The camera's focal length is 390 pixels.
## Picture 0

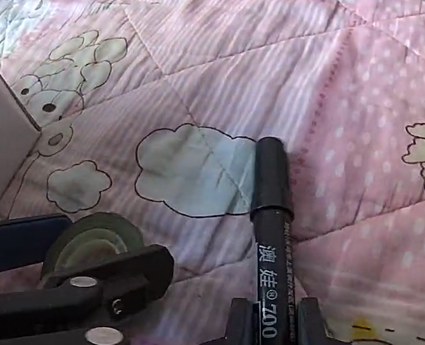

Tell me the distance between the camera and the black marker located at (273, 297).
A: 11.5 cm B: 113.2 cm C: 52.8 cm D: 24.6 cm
A
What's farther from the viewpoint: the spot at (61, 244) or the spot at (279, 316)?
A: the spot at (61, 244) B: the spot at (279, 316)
A
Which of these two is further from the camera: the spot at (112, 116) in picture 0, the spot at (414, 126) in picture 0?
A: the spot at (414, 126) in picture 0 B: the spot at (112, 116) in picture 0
B
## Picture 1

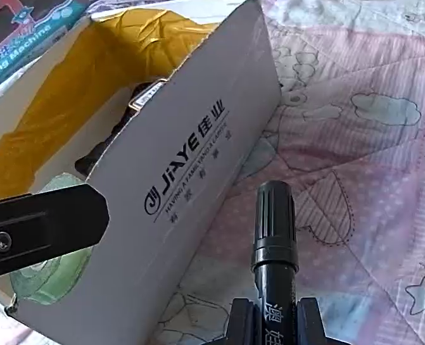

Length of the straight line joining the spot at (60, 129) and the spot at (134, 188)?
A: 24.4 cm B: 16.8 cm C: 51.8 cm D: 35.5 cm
A
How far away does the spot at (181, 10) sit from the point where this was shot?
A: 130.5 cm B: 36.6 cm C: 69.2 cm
B
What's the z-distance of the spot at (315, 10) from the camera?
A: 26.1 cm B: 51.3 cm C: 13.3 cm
B
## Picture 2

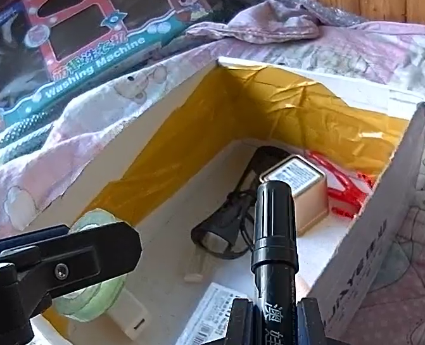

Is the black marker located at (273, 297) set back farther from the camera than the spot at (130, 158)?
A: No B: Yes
A
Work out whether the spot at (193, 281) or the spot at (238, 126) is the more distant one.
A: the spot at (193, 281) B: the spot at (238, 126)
B
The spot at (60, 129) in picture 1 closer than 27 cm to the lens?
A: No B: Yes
A
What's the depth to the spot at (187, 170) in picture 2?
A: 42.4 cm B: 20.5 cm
A
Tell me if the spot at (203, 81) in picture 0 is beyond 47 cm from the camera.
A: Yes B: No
B
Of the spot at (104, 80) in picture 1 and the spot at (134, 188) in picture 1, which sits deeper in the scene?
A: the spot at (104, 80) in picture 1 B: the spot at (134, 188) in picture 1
A
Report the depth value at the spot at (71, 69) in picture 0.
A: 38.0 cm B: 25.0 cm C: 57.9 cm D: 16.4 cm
B
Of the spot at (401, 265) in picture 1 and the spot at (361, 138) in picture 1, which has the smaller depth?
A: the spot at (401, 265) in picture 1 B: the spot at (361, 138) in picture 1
A
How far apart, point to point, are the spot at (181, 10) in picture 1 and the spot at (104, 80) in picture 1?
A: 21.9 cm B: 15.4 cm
B
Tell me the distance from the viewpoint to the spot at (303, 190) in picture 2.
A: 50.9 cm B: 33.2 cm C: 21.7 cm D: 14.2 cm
B
